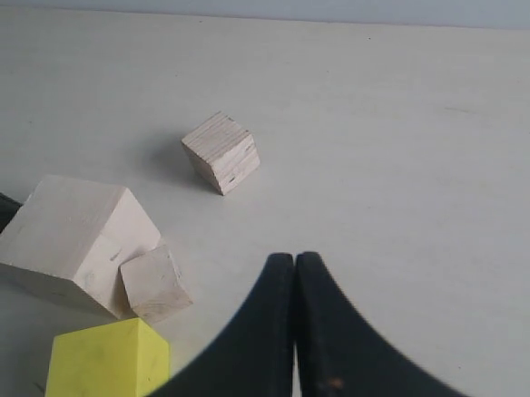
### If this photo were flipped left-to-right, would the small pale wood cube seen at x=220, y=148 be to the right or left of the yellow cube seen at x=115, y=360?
left

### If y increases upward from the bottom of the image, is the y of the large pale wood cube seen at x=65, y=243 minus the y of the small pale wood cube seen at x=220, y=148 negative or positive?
negative

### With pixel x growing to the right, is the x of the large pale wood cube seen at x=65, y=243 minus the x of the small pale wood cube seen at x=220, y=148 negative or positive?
negative

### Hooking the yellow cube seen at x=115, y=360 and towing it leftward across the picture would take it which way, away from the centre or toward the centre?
away from the centre

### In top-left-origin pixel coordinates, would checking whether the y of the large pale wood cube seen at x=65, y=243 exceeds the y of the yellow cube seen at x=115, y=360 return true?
no

